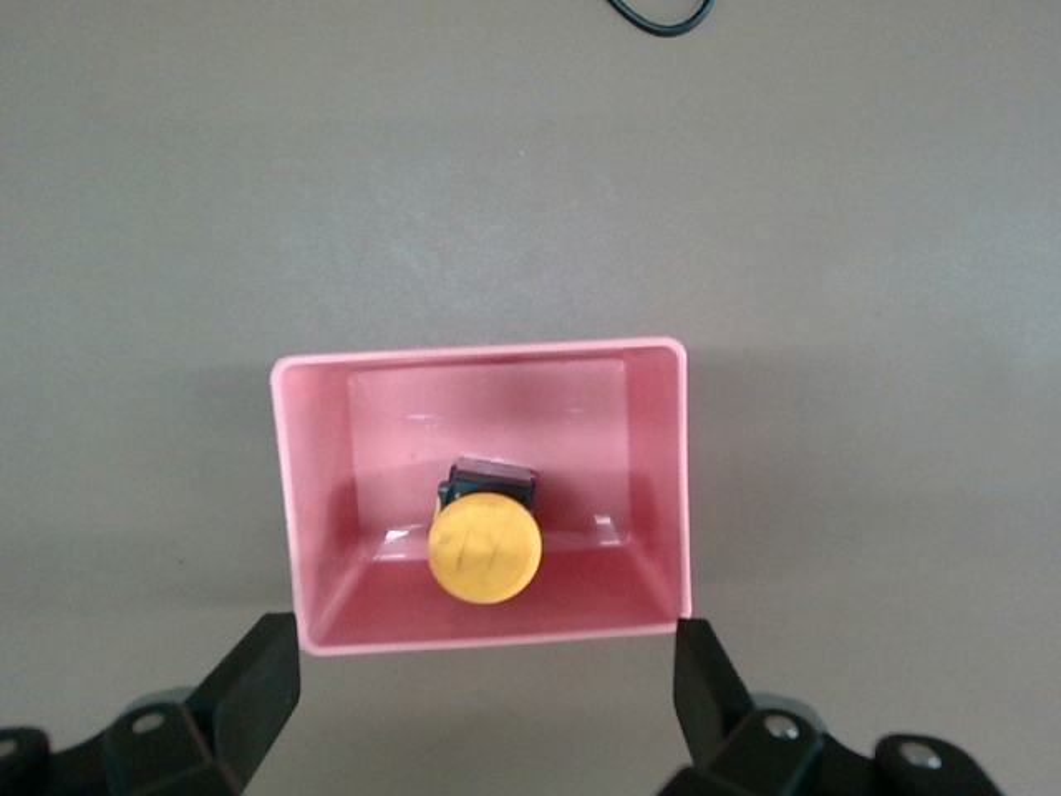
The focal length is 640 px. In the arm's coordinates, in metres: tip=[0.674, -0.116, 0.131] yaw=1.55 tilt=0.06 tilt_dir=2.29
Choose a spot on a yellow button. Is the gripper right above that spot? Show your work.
Yellow button: at (484, 543)
Going straight down, the gripper lands at: (494, 565)
Offset right in the image: about -0.003 m
Offset up in the image: about 0.008 m
Image right, in the arm's axes = (cos(yaw), sin(yaw)) = (cos(1.55), sin(1.55)) = (0.021, 1.000)
Image up, in the arm's axes = (-sin(yaw), cos(yaw)) = (-1.000, 0.021)
Move = offset right * image right + offset up * image up = -0.003 * (0.021, 1.000) + 0.008 * (-1.000, 0.021) = (-0.008, -0.003) m
Goal = tip + move = (0.674, -0.116) + (-0.008, -0.003) = (0.666, -0.119) m
Distance to move = sqrt((-0.008)^2 + (-0.003)^2) = 0.009 m
Lined up (within 0.02 m)? 0.009 < 0.02, so yes
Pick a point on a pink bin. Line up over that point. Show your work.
Pink bin: at (373, 427)
Going straight down, the gripper lands at: (494, 565)
Offset right in the image: about -0.055 m
Offset up in the image: about 0.039 m
Image right, in the arm's axes = (cos(yaw), sin(yaw)) = (cos(1.55), sin(1.55)) = (0.021, 1.000)
Image up, in the arm's axes = (-sin(yaw), cos(yaw)) = (-1.000, 0.021)
Move = offset right * image right + offset up * image up = -0.055 * (0.021, 1.000) + 0.039 * (-1.000, 0.021) = (-0.040, -0.054) m
Goal = tip + move = (0.674, -0.116) + (-0.040, -0.054) = (0.634, -0.170) m
Distance to move = sqrt((-0.040)^2 + (-0.054)^2) = 0.067 m
Lined up before moving (within 0.02 m)? 0.067 >= 0.02, so no
